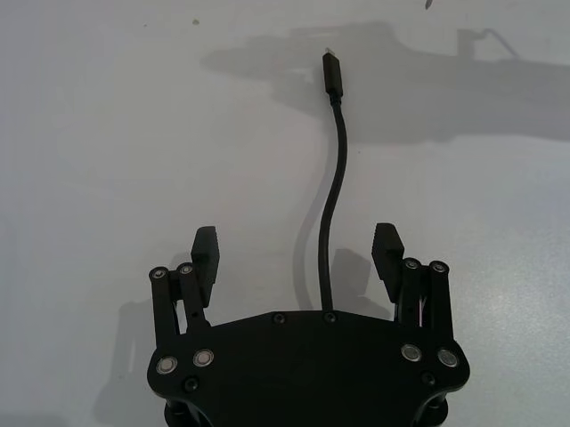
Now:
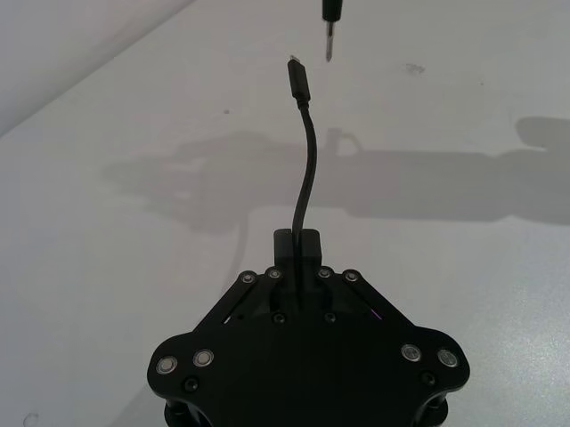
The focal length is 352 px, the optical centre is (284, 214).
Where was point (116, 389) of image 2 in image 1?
[55, 359]
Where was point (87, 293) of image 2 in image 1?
[19, 240]
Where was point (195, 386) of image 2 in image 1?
on the gripper
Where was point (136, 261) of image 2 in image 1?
[82, 203]
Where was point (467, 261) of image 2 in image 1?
[487, 215]
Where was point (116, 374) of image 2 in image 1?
[55, 340]
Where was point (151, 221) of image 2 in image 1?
[102, 154]
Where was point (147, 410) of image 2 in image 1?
[94, 385]
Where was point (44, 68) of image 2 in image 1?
out of view
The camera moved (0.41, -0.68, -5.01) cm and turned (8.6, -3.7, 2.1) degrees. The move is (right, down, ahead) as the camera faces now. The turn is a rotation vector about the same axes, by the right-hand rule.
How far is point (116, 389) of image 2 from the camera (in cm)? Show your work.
In image 1: (55, 359)
Lens distortion: small
Corrected for the turn = (55, 359) rotated by (-8.6, 3.7, -2.1) degrees = (76, 426)
Disparity in x = 76 - 116 = -40 px
Pixels from centre = 76 - 284 = -208 px
Depth = (focal length * move right - pixels from centre * move ahead) / disparity = (352 * 0.41 - (-208) * (-5.01)) / (-40) = (144.32 - 1042.08) / (-40) = -897.76 / (-40) = 22.4 cm
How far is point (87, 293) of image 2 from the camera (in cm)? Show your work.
In image 1: (19, 240)
Lens distortion: small
Corrected for the turn = (19, 240) rotated by (-8.6, 3.7, -2.1) degrees = (49, 301)
Disparity in x = 49 - 87 = -38 px
Pixels from centre = 49 - 284 = -235 px
Depth = (focal length * move right - pixels from centre * move ahead) / disparity = (352 * 0.41 - (-235) * (-5.01)) / (-38) = (144.32 - 1177.35) / (-38) = -1033.03 / (-38) = 27.2 cm
